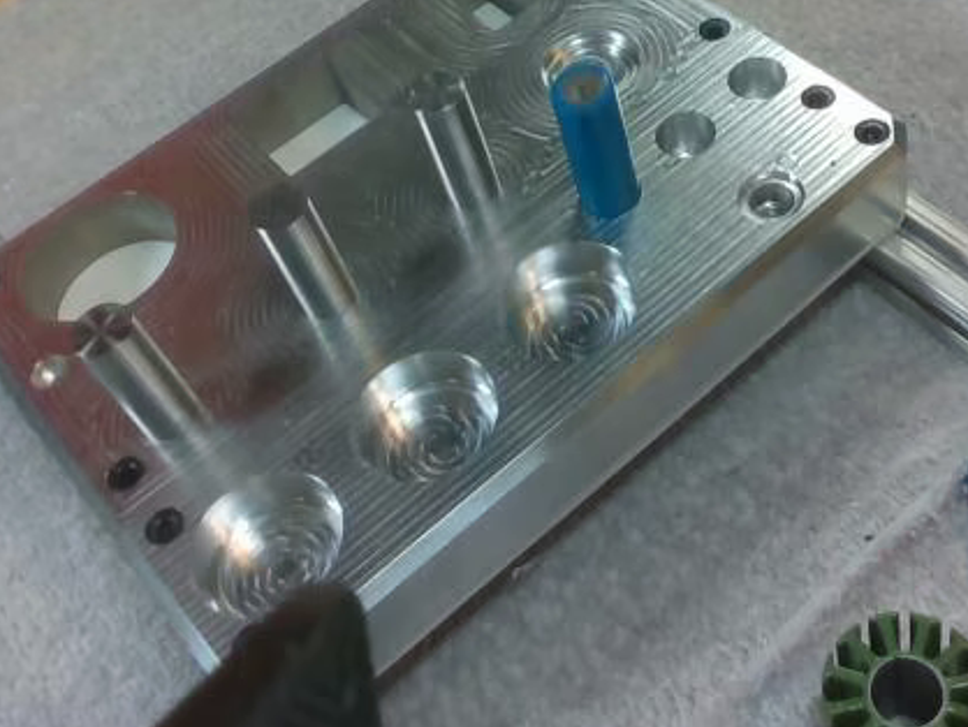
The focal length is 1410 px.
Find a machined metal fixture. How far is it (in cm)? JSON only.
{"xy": [336, 336], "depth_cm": 40.5}
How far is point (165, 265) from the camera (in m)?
0.46
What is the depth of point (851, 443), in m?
0.42
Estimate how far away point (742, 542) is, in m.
0.41
